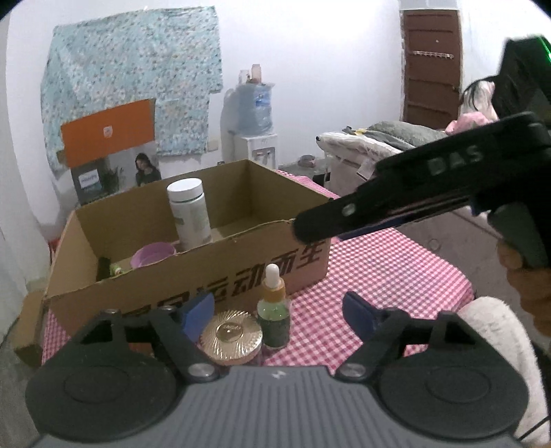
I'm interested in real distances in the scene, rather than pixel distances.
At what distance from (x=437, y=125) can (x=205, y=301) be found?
10.629 ft

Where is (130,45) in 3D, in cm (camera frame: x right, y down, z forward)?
(-101.8, -130.6, 117.3)

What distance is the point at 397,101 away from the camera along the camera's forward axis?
261.9 centimetres

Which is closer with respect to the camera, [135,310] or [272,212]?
[135,310]

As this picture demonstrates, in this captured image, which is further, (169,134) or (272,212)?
(169,134)

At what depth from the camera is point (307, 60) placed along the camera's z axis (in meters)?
1.875

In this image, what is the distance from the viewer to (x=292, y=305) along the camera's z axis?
304 mm

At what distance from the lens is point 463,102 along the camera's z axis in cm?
124.7

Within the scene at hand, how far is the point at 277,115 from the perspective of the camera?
2.004 meters

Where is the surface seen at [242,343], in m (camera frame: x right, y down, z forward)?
(-0.032, 0.095, 0.212)

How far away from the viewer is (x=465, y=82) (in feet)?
6.153

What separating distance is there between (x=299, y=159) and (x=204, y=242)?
206.6cm

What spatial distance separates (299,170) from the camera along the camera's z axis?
2149 millimetres

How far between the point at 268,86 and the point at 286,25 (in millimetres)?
699

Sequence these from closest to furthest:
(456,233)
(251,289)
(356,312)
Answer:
(356,312), (251,289), (456,233)

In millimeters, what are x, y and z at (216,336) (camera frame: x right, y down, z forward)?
(-57, 92, 216)

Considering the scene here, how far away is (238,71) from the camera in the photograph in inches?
65.53

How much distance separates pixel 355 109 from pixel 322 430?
9.218 ft

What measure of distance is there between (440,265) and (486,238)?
266mm

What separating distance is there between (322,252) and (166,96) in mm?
1779

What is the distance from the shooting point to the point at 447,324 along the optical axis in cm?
7.5

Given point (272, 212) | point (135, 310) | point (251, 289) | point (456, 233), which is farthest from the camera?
point (456, 233)
